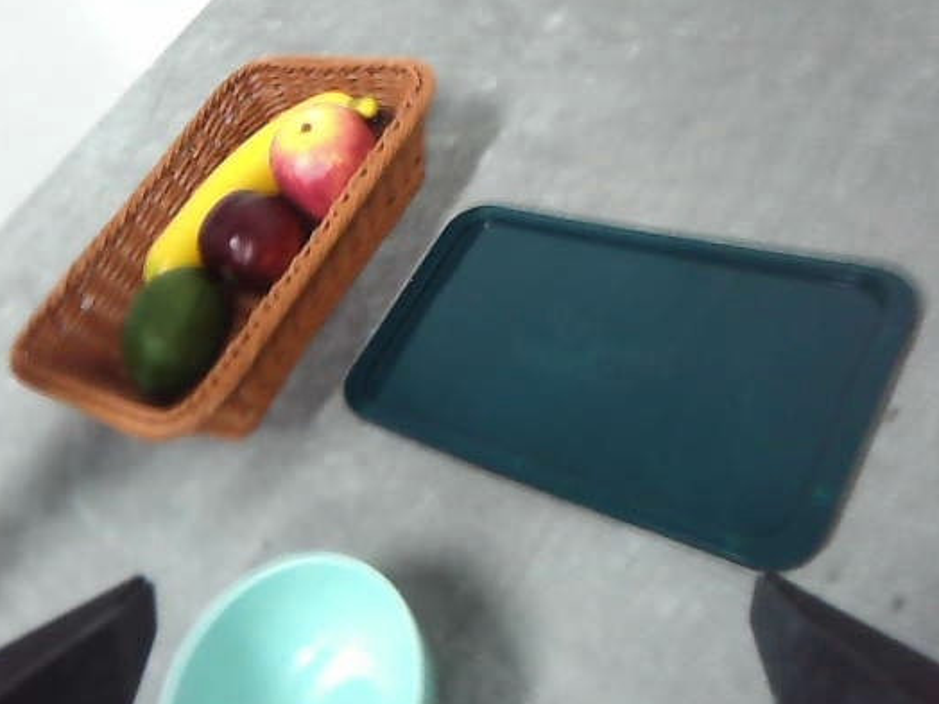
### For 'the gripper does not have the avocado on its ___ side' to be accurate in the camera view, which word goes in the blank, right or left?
right

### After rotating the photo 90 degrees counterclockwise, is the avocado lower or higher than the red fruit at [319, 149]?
lower

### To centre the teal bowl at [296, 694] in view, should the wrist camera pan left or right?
left

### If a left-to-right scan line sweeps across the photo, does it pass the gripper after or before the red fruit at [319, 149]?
after

